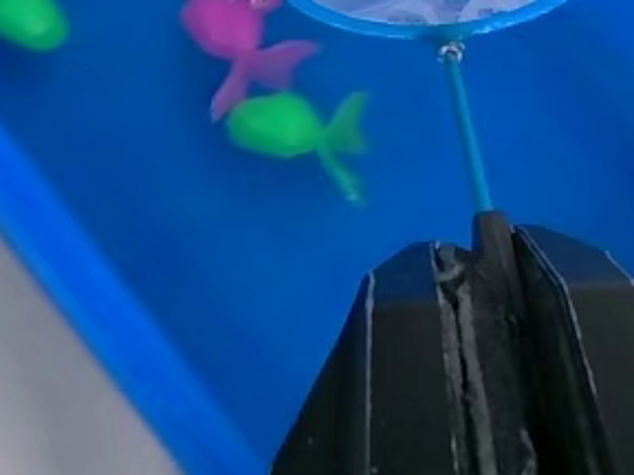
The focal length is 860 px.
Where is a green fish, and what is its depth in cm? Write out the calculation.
Pixel: (274, 126)
Edges: (243, 148), (366, 148)
Size in pixels = 366 - 243 = 123 px
True size ~ 3.3 cm
Distance from the camera = focal length * true size / size in pixels = 860 * 3.3 / 123 = 23.1 cm
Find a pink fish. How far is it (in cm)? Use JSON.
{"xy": [225, 27], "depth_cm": 23.9}
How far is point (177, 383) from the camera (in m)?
0.14
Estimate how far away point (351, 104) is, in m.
0.24
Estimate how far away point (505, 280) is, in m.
0.08
